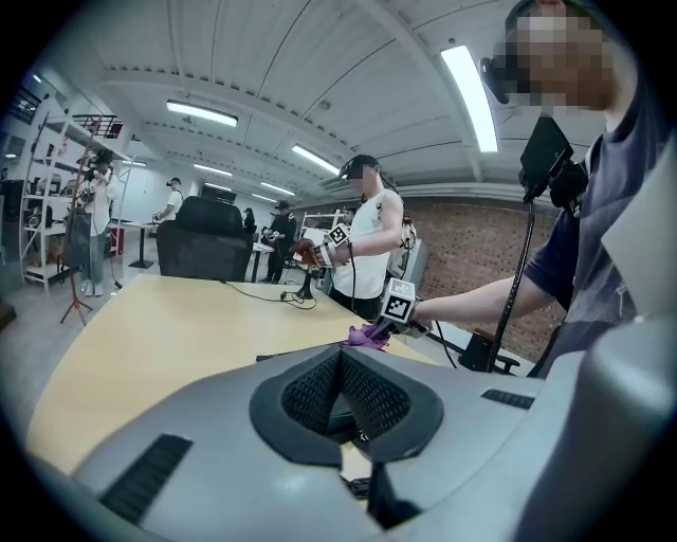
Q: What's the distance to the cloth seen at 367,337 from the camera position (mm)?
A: Its depth is about 453 mm.
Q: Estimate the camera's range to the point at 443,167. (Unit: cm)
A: I'd estimate 225.3 cm.
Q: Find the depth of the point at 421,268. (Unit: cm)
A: That's 264.1 cm.
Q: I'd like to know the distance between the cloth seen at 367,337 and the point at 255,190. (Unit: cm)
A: They're about 609.8 cm apart.
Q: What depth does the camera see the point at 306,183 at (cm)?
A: About 449.4 cm.
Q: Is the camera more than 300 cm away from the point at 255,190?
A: yes
